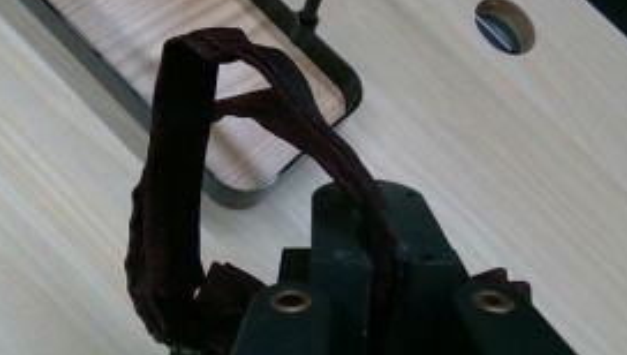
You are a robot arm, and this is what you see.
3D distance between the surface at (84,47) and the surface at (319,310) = 217 millimetres
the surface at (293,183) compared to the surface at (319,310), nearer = The surface at (319,310)
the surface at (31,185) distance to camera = 237 millimetres
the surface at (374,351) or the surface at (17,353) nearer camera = The surface at (374,351)
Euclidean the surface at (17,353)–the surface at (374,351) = 192 millimetres
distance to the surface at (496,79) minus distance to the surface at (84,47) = 98 millimetres
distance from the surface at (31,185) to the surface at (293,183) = 128 millimetres
